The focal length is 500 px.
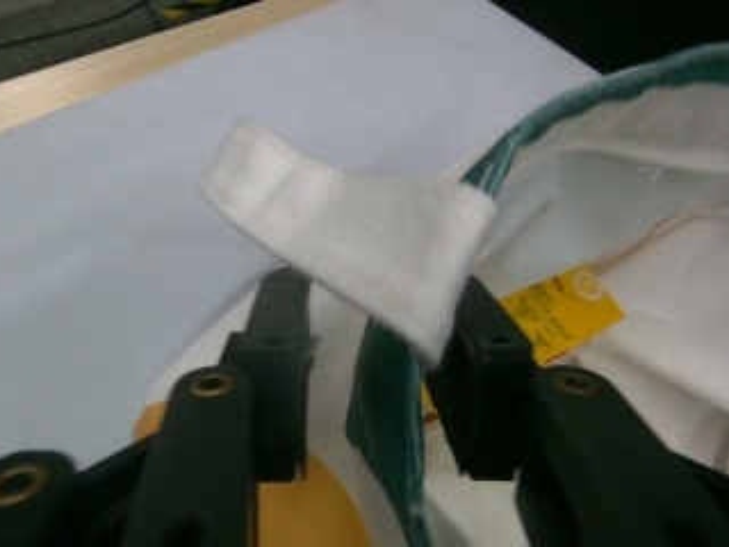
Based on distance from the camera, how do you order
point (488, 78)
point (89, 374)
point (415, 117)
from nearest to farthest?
point (89, 374) < point (415, 117) < point (488, 78)

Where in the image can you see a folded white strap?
(349, 233)

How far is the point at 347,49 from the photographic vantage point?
0.385m

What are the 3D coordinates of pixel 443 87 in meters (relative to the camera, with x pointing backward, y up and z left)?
(-0.393, 0.145, -0.060)

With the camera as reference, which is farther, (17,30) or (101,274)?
(17,30)

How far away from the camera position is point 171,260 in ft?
0.788

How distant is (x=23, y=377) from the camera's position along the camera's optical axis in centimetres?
18.9

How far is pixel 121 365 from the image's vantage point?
0.671ft

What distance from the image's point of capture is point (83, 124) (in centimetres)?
26.9

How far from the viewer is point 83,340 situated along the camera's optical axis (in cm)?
20.5

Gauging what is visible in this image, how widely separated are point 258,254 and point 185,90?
0.133m

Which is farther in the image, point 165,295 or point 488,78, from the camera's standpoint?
point 488,78

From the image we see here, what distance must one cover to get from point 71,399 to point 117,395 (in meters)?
0.017

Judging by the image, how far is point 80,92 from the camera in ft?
0.945

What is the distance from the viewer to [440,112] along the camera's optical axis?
0.375 meters

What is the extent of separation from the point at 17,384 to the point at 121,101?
7.07 inches

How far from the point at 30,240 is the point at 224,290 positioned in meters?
0.095

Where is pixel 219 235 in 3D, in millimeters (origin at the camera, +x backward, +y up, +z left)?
(-257, 20, 77)
